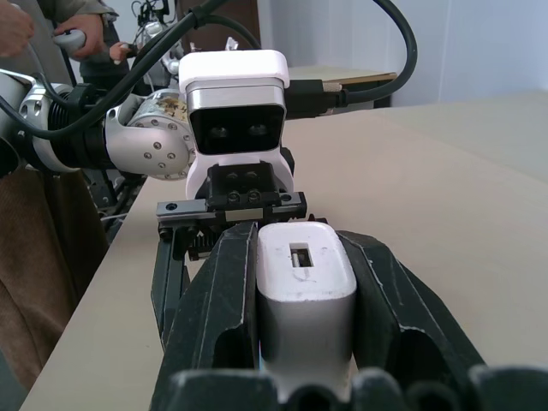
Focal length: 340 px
Q: Please tell me the depth of point (239, 257) as seen from the camera. No need to be exact. Don't use digits.
A: seven centimetres
Q: Please tell me the depth of point (375, 113) as seen from the camera. No need to be exact. Don't use digits.
A: sixty-three centimetres
Q: Please tell me the depth of point (142, 126) as seen from the camera. No need to be exact. Don't use digits.
A: twenty-four centimetres
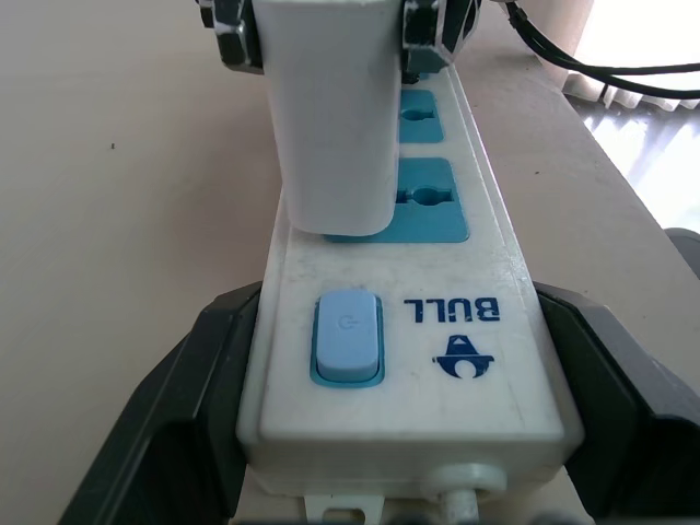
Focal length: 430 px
Q: Please tell me the depth of point (351, 72) as seen from the camera. No need to be exact. Don't use digits.
A: seven centimetres
Q: Please tell me the depth of point (146, 177) as seen from the camera. No need to be exact. Don't use digits.
A: fifteen centimetres
Q: Please tell me the depth of point (291, 266) as seen from the camera. No need to be exact. Don't use digits.
A: nine centimetres
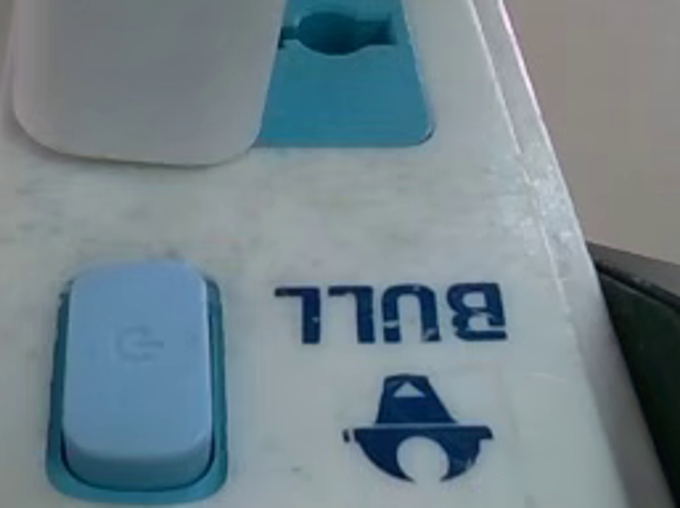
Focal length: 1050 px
Q: Please tell me the depth of point (33, 244) as seen from the camera. No need to be exact. Don't use digits.
A: nine centimetres
Q: Please tell me the depth of point (75, 485) as seen from the camera. No need to be exact. Don't use digits.
A: seven centimetres
Q: Please tell me the depth of point (437, 289) as seen from the camera. No need to be exact. Don't use digits.
A: nine centimetres
